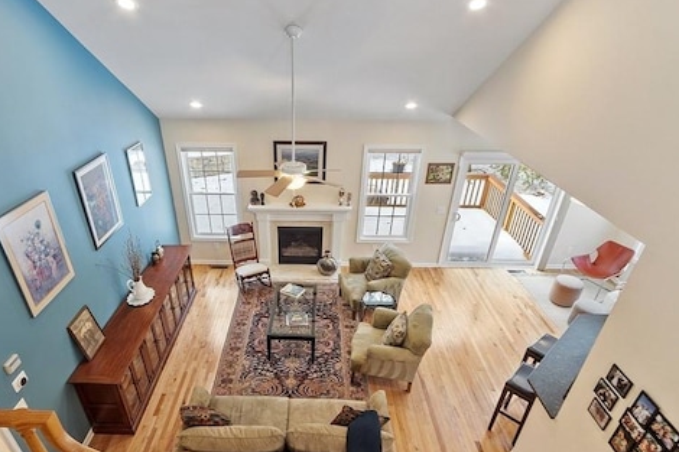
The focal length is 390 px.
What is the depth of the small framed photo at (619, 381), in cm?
260.4
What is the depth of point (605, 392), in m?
2.707
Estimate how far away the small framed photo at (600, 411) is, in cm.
275.0
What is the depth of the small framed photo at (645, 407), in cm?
238.5
